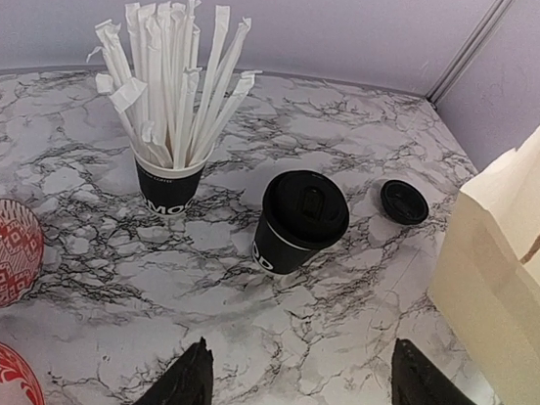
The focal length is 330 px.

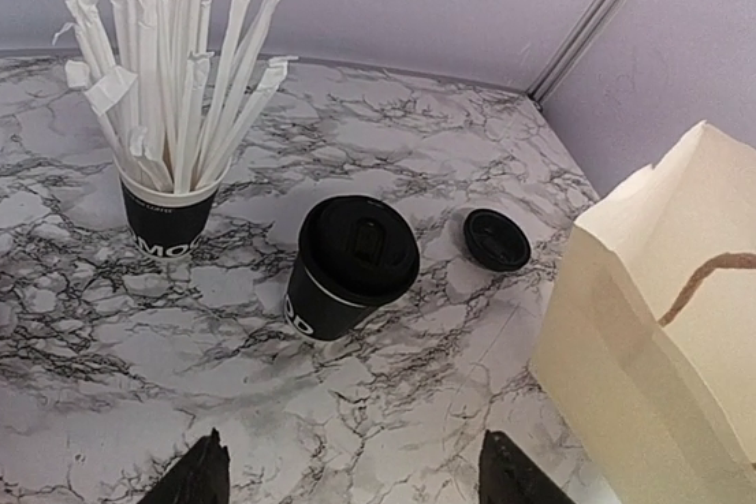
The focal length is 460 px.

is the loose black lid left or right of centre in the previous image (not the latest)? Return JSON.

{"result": "right"}

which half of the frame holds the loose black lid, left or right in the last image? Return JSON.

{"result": "right"}

